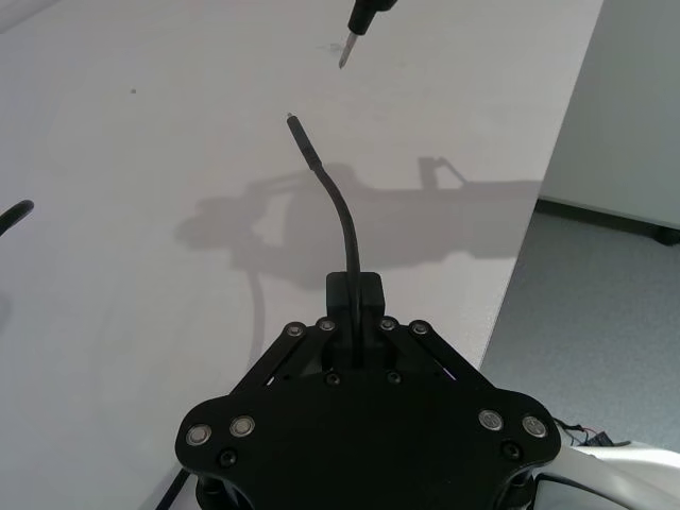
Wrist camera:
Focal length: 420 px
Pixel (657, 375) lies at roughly 103 centimeters from the camera.
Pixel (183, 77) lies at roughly 36 centimeters from the camera.
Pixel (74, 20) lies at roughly 41 centimeters from the camera.
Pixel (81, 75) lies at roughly 36 centimeters from the camera.
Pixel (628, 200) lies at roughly 118 centimeters from the camera.
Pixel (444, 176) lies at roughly 29 centimeters from the camera.
